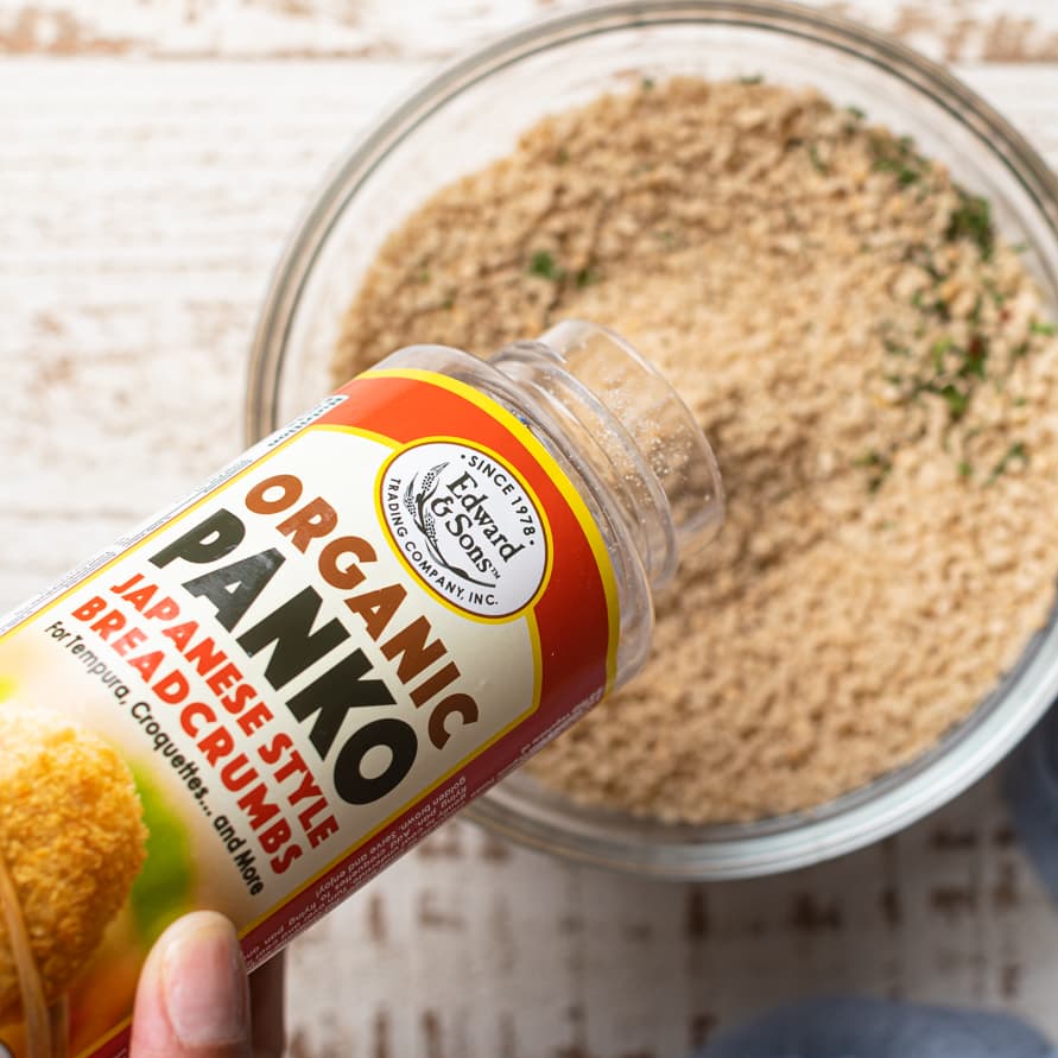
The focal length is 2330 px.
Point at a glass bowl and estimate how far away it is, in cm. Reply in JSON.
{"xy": [850, 77], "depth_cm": 51.4}
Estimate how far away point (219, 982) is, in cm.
35.7
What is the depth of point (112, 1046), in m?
0.363
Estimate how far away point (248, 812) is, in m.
0.358
